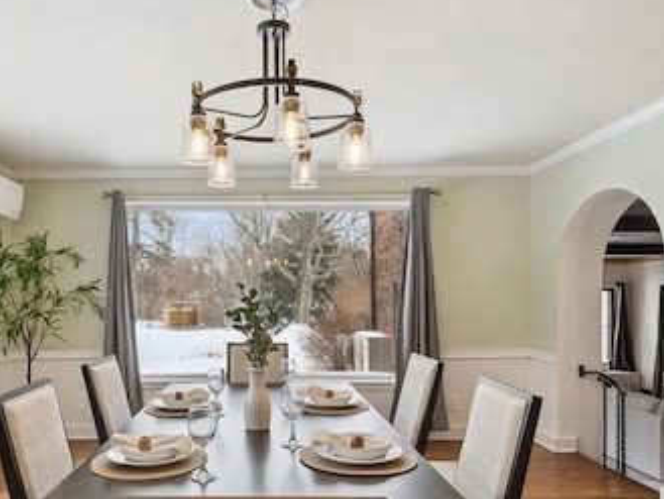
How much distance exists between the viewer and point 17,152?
14.8 ft

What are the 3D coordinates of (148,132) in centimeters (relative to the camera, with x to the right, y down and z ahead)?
(-127, -79, 409)

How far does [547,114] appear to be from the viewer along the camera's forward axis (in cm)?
408

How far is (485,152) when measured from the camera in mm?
5052

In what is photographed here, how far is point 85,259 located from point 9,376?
1206 mm

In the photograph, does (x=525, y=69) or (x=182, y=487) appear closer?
(x=182, y=487)

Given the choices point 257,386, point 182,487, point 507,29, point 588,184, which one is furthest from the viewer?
point 588,184

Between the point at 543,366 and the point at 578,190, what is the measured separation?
1.45 meters

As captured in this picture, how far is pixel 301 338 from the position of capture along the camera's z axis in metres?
5.43

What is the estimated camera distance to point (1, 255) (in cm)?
445

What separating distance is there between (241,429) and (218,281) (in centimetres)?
323

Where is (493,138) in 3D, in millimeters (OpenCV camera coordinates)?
(1125, -775, 4635)

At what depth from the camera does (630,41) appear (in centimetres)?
298

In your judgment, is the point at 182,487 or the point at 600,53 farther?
the point at 600,53

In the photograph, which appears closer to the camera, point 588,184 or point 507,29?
point 507,29

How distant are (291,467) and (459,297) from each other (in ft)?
12.8

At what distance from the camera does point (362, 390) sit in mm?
5264

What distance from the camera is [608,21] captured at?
2754 mm

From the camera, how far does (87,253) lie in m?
5.11

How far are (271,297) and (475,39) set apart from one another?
10.2ft

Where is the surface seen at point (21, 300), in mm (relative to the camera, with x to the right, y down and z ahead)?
(-2621, 425, 4802)

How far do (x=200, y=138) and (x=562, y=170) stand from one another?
11.9ft

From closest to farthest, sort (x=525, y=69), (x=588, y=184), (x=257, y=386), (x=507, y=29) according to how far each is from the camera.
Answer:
1. (x=257, y=386)
2. (x=507, y=29)
3. (x=525, y=69)
4. (x=588, y=184)
